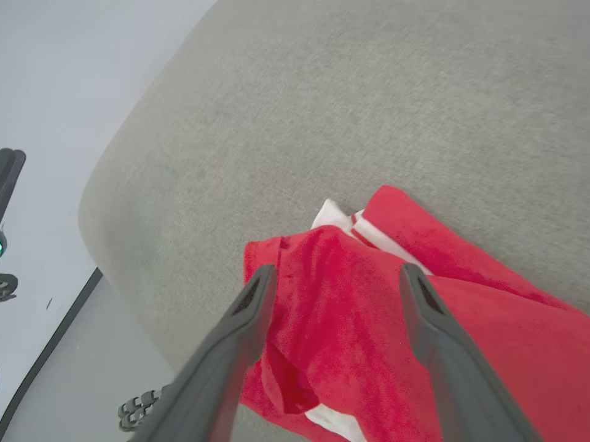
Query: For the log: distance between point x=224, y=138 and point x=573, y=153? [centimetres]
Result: 31.7 centimetres
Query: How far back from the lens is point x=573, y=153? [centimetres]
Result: 17.2 centimetres
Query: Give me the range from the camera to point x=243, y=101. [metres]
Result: 0.359 metres
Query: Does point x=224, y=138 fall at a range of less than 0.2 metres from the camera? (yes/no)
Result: no
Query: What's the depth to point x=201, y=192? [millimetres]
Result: 341 millimetres
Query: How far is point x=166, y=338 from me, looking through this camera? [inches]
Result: 12.8 inches
